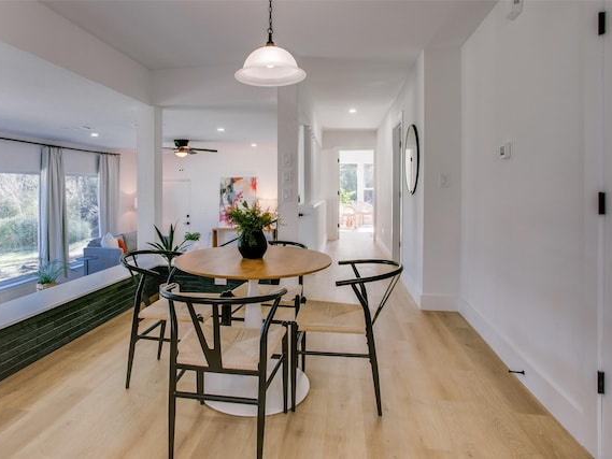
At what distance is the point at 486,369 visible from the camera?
2.38 meters

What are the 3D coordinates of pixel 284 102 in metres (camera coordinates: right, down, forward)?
(-0.22, -1.26, 3.69)

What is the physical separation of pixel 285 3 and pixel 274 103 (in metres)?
1.55

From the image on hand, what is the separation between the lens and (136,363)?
7.89ft

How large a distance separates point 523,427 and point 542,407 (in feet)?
0.81

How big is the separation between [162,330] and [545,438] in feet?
6.87

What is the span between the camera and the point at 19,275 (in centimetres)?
612

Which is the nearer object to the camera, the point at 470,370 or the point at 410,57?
the point at 470,370

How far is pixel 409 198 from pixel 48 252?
6.30 m

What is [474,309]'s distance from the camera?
10.2ft

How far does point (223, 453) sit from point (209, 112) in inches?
154

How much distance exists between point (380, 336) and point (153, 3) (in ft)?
9.67

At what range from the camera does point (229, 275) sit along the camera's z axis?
1721 millimetres

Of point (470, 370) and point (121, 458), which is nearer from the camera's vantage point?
point (121, 458)

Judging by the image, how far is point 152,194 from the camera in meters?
4.09

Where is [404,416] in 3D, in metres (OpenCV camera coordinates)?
(0.49, 0.93, 1.87)

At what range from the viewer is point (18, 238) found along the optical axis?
6.11 meters

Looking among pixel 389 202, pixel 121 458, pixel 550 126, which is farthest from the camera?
pixel 389 202

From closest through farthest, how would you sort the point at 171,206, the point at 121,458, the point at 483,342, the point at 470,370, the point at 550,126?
the point at 121,458
the point at 550,126
the point at 470,370
the point at 483,342
the point at 171,206

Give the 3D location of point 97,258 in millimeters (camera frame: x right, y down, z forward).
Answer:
(-3763, 522, 6581)

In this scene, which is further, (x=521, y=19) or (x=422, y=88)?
(x=422, y=88)

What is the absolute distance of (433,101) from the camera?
11.3 ft

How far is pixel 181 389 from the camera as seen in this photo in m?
2.11
